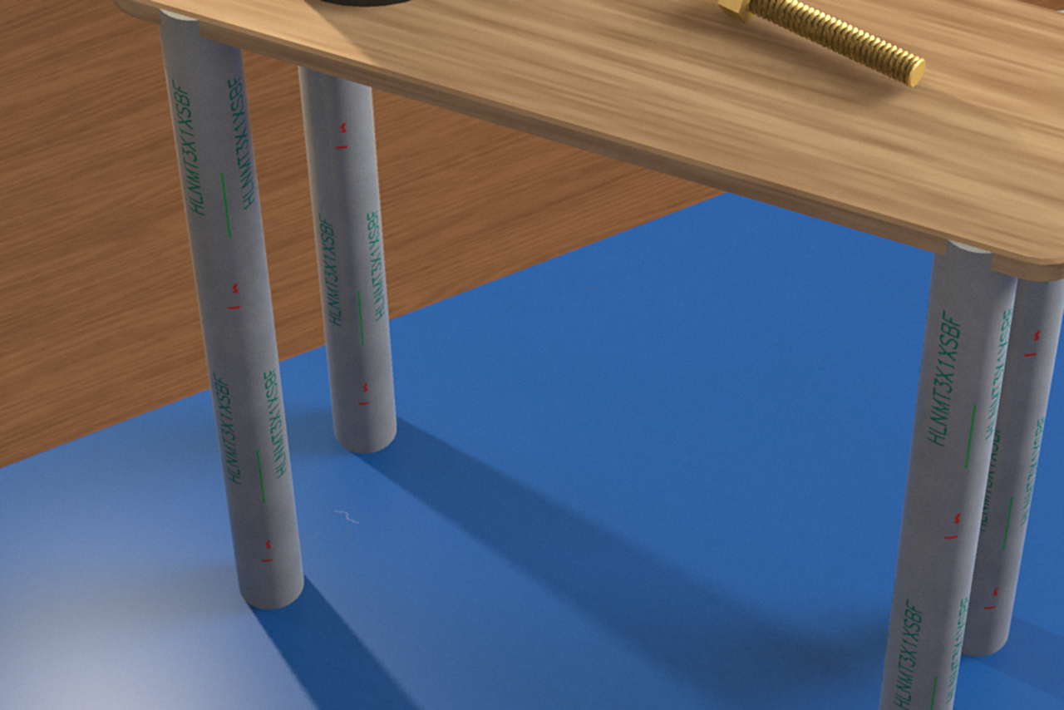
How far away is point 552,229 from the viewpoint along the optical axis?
2.295 m

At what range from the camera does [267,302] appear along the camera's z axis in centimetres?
89.0

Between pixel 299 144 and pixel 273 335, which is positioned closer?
pixel 273 335

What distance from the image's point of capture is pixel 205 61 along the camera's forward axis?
2.655 ft

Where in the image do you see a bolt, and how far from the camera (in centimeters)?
(831, 36), 77.7 centimeters

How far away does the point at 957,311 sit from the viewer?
0.756m

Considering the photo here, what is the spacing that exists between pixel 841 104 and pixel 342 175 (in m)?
0.210

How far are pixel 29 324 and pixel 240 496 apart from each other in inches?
52.09

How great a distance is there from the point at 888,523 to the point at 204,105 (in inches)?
11.93

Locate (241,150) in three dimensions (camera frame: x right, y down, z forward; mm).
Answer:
(-79, -56, 839)

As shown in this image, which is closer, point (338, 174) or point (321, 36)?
point (321, 36)

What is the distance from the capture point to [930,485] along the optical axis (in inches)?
31.82

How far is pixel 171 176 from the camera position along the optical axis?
2338mm

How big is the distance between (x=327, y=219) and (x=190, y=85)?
13.9 cm

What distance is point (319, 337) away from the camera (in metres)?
2.227

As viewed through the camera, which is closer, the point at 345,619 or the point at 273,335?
the point at 273,335

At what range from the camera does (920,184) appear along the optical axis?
0.753 m

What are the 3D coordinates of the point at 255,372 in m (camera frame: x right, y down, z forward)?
(-0.081, 0.005, 0.904)
